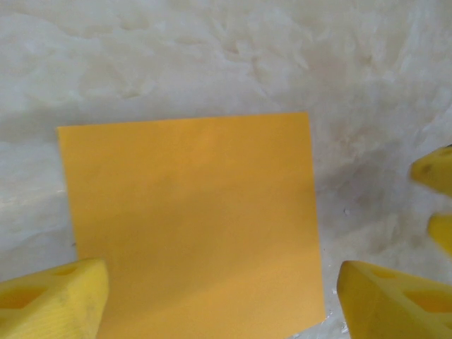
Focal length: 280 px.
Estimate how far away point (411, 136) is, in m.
0.308
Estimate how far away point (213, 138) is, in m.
0.211
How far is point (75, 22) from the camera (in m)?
0.171
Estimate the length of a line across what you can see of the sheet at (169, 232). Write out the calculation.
Actual size ≈ 19.6 cm
Edge pixels: (75, 238), (316, 224)
Apparent size = √((316 - 75)² + (238 - 224)²) = 241 px
